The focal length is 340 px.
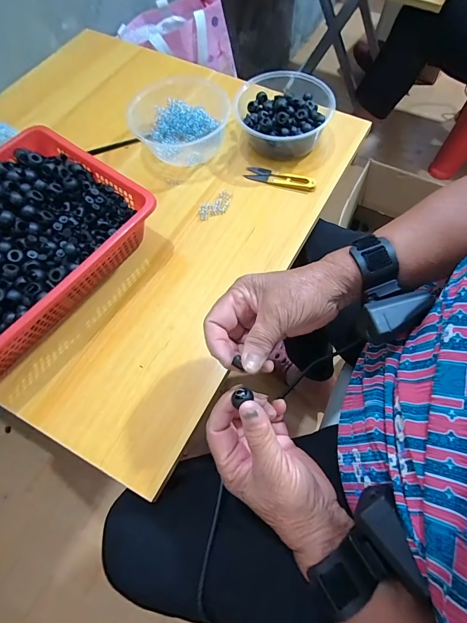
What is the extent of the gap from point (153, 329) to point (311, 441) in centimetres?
24.1

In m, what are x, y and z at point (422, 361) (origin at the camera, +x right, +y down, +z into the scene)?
(0.151, 0.039, 0.245)

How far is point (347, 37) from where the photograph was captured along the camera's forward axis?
1245 mm

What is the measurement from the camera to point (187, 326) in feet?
1.35

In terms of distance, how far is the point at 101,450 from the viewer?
37.1 cm

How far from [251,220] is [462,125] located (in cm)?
89.6

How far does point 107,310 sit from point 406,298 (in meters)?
0.34

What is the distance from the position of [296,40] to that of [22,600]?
6.478ft

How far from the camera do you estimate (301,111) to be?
1.507 ft

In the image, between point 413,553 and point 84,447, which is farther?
point 84,447

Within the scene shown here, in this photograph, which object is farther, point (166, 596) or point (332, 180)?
point (332, 180)

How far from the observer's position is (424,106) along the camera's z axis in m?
1.19

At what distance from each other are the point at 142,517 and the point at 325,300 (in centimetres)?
28.3

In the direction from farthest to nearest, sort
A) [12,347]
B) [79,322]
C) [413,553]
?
[79,322] > [12,347] > [413,553]

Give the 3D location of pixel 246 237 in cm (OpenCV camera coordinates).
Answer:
(2.4, -10.2, 45.8)

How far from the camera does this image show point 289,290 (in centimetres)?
27.2

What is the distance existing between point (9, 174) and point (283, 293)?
357 mm

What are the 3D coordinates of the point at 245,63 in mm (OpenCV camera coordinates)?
(55, -825, 1097)

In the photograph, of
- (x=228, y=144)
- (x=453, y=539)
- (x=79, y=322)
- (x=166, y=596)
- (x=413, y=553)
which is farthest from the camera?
(x=228, y=144)

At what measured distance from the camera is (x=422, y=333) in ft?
0.85

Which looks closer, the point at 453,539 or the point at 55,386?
the point at 453,539

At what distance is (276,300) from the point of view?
273 millimetres

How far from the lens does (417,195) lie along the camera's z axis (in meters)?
0.80
